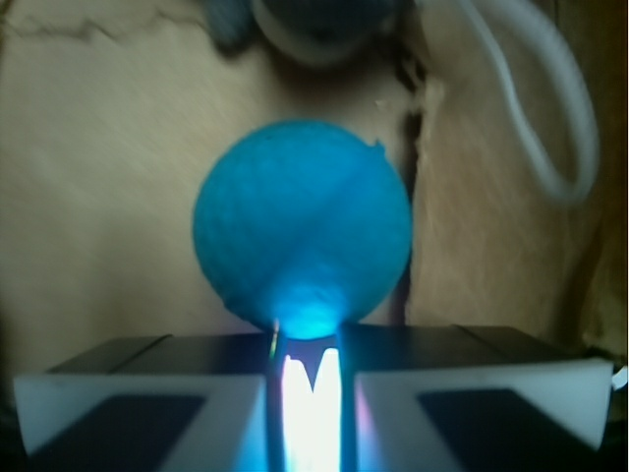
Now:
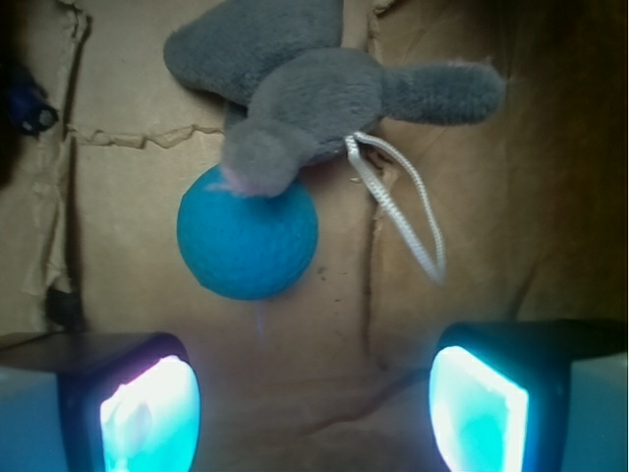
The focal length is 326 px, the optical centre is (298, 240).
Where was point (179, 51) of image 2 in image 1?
out of view
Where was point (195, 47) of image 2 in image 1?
out of view
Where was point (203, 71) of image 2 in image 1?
out of view
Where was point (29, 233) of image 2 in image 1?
out of view
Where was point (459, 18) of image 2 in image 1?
out of view
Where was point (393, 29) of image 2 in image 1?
out of view
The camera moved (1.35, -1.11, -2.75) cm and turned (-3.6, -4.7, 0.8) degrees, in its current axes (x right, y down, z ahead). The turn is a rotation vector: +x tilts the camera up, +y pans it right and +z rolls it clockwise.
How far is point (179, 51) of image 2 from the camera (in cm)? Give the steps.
Same point in image 1: out of view, so can't triangulate
Estimated depth ≈ 8.9 cm
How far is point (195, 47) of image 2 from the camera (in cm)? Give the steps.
Same point in image 1: out of view, so can't triangulate
Estimated depth ≈ 8.5 cm
